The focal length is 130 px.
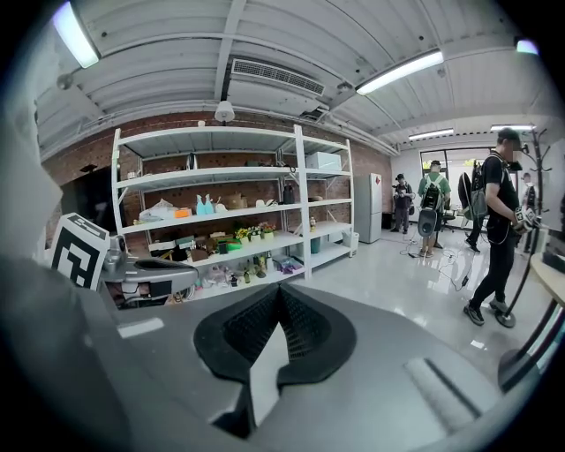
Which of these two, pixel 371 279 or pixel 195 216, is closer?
pixel 195 216

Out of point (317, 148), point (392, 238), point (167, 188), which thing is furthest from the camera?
point (392, 238)

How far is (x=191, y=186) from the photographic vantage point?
1476mm

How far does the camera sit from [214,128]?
0.98 meters

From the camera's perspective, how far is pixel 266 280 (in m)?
1.43

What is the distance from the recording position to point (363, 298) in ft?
3.73

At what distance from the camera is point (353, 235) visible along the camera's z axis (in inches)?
78.83

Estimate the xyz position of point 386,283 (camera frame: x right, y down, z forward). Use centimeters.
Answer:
(123.8, 69.3, 126.7)

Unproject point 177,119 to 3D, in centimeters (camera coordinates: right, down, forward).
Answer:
(-140.6, -143.8, 125.6)

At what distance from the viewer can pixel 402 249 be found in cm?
200.1

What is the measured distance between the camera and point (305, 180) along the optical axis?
1.45m

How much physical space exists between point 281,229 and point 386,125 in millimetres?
3677

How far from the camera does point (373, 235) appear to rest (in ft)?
8.18

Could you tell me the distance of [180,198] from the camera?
56.79 inches

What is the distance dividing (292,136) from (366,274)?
1929 millimetres

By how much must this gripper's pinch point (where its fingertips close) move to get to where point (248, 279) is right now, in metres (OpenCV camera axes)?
(-0.349, 0.535, 1.262)

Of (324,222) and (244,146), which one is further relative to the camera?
(324,222)

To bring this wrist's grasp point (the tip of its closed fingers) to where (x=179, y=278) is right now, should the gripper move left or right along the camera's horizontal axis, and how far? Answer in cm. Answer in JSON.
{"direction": "left", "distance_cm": 11.9}

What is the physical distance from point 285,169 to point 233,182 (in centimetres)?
78.8

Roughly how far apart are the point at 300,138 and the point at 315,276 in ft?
5.67

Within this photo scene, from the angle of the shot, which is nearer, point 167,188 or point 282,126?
point 167,188

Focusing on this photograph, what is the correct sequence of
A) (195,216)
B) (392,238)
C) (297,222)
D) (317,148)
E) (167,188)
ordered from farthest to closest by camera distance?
1. (392,238)
2. (297,222)
3. (317,148)
4. (167,188)
5. (195,216)

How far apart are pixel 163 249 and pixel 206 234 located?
56.2cm

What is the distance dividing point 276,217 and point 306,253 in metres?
0.75

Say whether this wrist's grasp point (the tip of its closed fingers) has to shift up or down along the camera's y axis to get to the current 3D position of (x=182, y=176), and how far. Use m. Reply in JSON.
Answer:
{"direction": "up", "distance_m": 0.462}

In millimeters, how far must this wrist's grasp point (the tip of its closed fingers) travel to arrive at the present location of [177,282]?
125

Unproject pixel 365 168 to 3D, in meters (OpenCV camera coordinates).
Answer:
(2.240, -1.515, 3.043)
